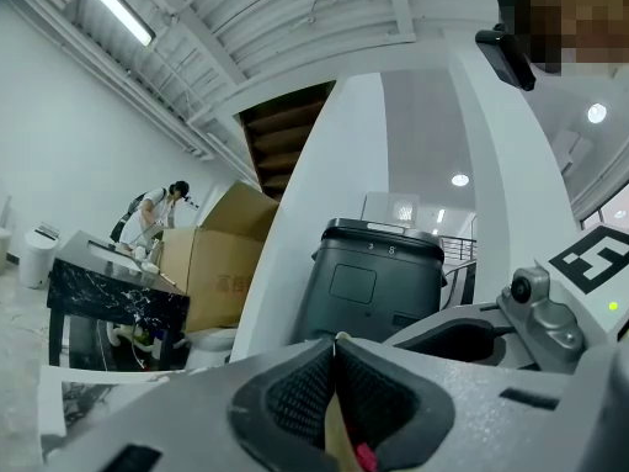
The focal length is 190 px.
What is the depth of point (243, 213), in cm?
78.9
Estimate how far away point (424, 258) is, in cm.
65.7
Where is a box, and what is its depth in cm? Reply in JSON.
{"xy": [211, 260], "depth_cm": 74.3}
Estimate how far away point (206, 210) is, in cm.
297.5
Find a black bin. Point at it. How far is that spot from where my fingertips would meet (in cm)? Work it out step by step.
Where the fingertips would meet: at (342, 334), depth ≈ 11.0 cm
Black bin: at (374, 280), depth ≈ 66.0 cm
Ahead = object depth - fingertip depth = 66.0 - 11.0 = 55.0 cm
Right of the fingertips ≈ 15.7 cm
Down from the fingertips ≈ 6.0 cm
Straight-line distance = sqrt(ahead^2 + right^2 + down^2) = sqrt(55.0^2 + 15.7^2 + 6.0^2) = 57.5 cm
